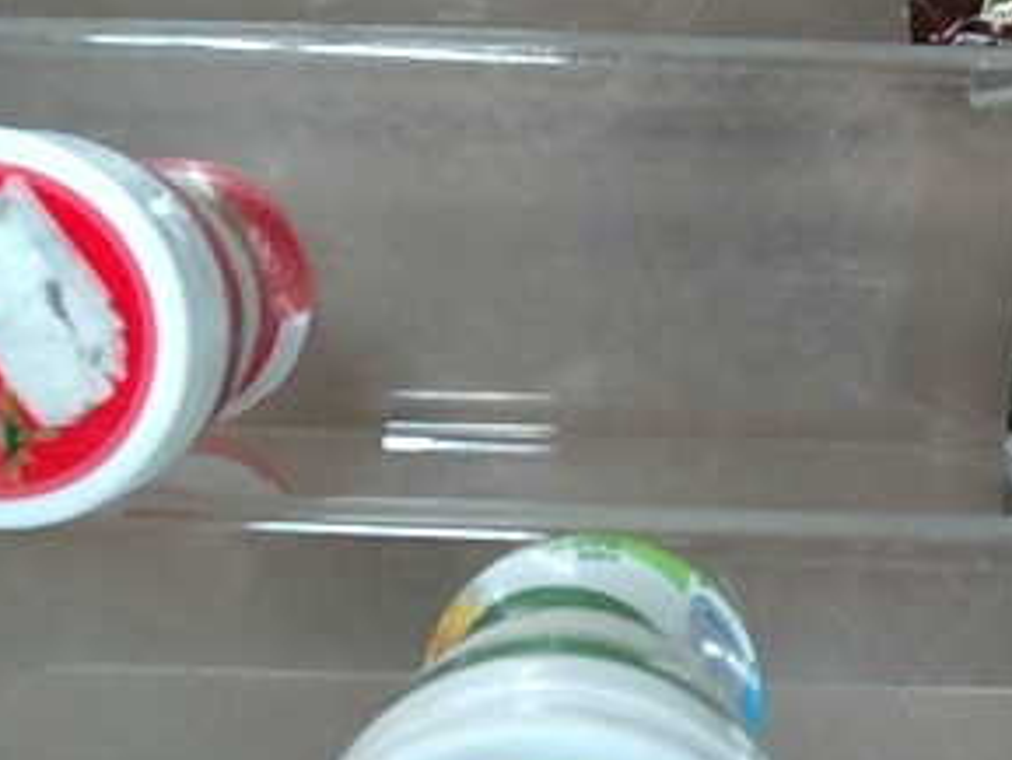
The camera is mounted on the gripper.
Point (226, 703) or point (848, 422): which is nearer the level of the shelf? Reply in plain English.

Point (848, 422) is lower.

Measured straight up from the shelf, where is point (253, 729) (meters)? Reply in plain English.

It's 0.126 m up.

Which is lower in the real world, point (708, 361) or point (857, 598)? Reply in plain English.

It's point (708, 361).

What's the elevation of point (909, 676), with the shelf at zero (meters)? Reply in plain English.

It's 0.129 m up.

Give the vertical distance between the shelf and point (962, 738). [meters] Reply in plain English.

Its height is 0.128 m.

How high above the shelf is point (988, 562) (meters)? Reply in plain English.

Its height is 0.130 m.

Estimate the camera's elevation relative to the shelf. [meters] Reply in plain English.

The camera is at 0.342 m.

